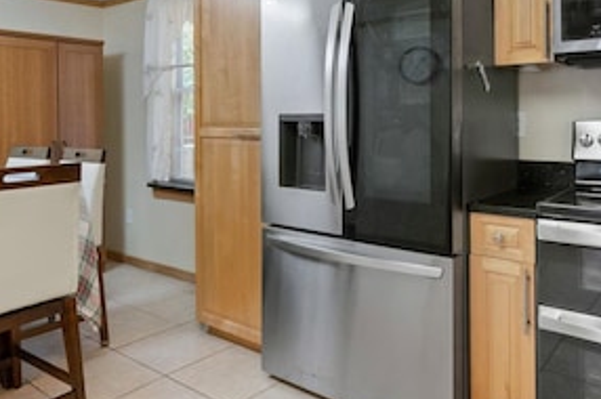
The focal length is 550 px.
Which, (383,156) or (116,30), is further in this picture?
(116,30)

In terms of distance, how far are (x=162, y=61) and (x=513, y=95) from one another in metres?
2.67

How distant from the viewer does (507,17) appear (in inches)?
88.2

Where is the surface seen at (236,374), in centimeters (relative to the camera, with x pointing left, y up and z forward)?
(32, -82, 276)

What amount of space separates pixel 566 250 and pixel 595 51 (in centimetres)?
72

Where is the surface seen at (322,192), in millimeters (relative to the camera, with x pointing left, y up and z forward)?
(-86, 46, 2393)

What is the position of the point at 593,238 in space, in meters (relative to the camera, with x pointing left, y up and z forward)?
(-0.92, -0.11, 1.85)

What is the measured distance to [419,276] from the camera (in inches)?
84.9

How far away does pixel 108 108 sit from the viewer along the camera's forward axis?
4739 mm

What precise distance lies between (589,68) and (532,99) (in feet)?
0.87

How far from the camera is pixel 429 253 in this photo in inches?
84.2

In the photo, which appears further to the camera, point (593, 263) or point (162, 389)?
point (162, 389)

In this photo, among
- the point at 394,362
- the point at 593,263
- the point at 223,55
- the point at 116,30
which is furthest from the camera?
the point at 116,30

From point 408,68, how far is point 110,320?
244 centimetres

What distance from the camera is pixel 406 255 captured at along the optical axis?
7.20 feet

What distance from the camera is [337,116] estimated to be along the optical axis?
7.26 ft

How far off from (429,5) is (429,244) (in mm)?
888

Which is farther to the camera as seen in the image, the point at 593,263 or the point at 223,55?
the point at 223,55

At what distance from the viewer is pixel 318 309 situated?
246 centimetres

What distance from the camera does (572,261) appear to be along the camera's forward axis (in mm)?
1916

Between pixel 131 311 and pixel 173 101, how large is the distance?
1563 mm

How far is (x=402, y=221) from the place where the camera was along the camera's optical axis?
218cm

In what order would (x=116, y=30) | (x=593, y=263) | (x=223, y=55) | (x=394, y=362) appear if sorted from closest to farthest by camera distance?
(x=593, y=263)
(x=394, y=362)
(x=223, y=55)
(x=116, y=30)
